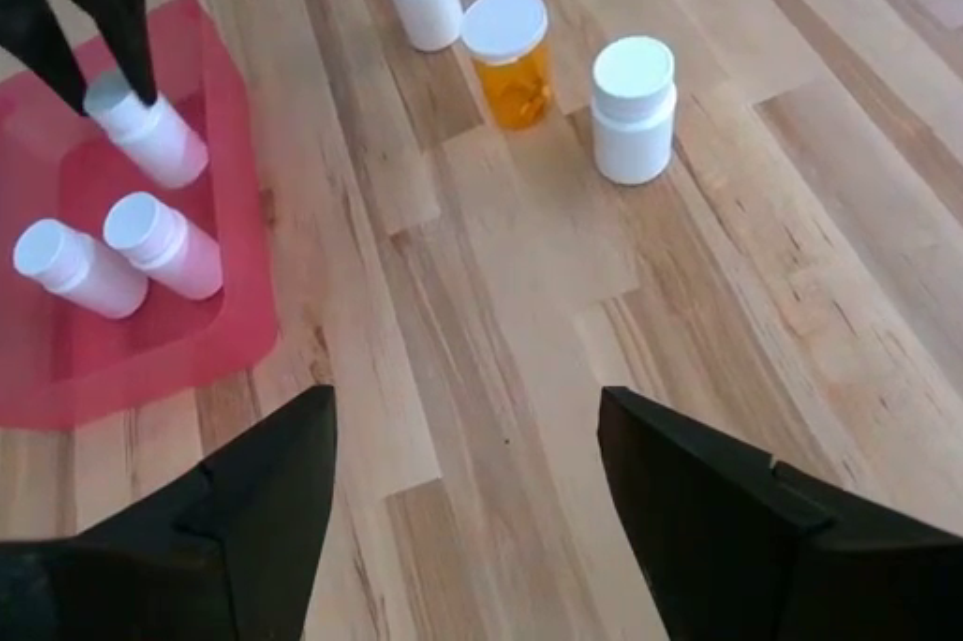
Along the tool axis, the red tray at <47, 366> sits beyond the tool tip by 27 cm.
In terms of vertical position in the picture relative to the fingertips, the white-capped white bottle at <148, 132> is further up.
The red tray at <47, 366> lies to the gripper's left.
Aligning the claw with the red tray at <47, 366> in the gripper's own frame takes 26 cm to the left and 13 cm down.
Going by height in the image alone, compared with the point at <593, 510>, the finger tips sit higher.
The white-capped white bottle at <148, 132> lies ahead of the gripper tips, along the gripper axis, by 27 cm.
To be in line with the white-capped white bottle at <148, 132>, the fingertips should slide 17 cm to the left.
